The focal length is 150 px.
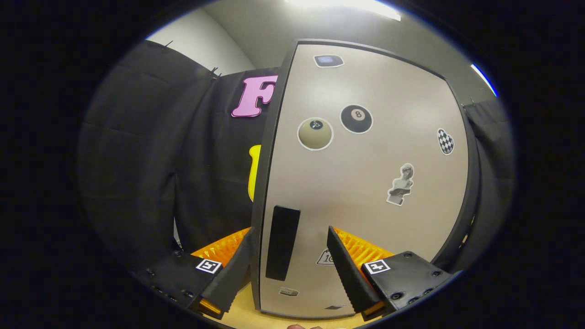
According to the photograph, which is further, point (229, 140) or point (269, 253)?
point (229, 140)

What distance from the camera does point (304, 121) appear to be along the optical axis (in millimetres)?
184

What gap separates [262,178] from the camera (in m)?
0.186

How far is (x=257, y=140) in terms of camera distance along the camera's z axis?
67.3cm

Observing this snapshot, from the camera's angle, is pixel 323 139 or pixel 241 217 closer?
pixel 323 139

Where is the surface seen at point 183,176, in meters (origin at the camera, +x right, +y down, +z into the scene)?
(-0.664, 0.038, 0.696)

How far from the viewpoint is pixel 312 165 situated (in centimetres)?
17.9

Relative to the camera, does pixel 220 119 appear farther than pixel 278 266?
Yes

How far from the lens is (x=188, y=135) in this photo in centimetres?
72.6

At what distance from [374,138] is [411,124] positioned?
0.072 m

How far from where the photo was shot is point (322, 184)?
175 mm

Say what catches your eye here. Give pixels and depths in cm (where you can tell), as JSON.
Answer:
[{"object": "pale ball sticker", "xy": [315, 133], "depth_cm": 18.0}, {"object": "ceiling light", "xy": [379, 9]}, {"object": "black eight-ball sticker", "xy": [356, 119], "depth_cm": 17.2}, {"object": "small dark badge", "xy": [328, 60], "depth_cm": 18.4}, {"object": "checkered sticker", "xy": [445, 140]}, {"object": "bust-figure sticker", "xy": [401, 184], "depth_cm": 15.8}]

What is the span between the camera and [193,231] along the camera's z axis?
0.648 metres

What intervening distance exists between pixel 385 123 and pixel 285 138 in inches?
5.33

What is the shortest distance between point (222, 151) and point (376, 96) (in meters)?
0.726

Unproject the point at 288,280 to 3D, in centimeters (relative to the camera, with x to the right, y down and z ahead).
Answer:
(-1.4, 19.8, 17.4)

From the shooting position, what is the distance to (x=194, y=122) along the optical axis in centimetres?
73.7

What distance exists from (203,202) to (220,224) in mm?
159
